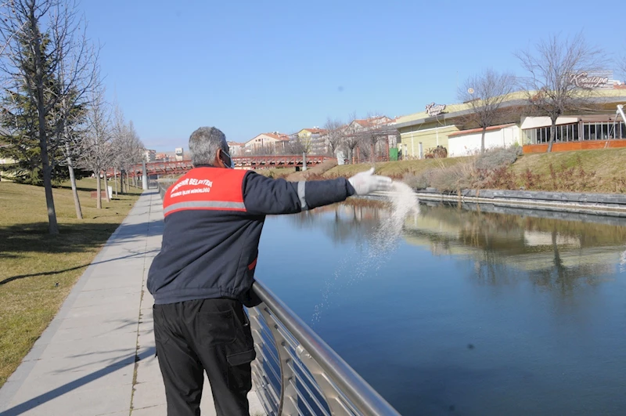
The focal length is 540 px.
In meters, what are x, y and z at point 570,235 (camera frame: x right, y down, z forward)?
(7.31, 0.78, 15.30)

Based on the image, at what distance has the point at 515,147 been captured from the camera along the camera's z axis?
33.4 m

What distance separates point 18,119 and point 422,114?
49819 mm

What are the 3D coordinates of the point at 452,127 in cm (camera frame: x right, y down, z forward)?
(1399, -807, 5403)

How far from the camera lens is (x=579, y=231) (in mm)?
15914

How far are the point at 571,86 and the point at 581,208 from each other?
662 inches

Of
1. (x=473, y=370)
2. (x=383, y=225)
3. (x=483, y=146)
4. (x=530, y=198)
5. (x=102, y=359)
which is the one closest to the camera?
(x=102, y=359)

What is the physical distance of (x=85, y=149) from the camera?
23.1 m

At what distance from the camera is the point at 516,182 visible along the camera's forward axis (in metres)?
28.0

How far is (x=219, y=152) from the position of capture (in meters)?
2.86

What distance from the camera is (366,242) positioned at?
1609 cm

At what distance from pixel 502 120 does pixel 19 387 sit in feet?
144

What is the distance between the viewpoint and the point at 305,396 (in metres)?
6.25

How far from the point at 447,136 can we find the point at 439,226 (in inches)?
1468

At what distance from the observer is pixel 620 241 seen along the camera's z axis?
45.5 feet

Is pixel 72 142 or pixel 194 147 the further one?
pixel 72 142

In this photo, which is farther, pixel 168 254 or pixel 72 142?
pixel 72 142

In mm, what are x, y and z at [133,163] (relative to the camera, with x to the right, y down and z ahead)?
(-18839, -4679, 56594)

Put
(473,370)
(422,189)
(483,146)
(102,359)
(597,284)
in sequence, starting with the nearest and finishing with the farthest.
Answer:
(102,359) < (473,370) < (597,284) < (422,189) < (483,146)

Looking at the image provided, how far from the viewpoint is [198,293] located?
2.61 m

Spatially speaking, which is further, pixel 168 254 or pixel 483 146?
pixel 483 146

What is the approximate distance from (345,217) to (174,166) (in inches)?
1597

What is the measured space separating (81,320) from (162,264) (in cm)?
482
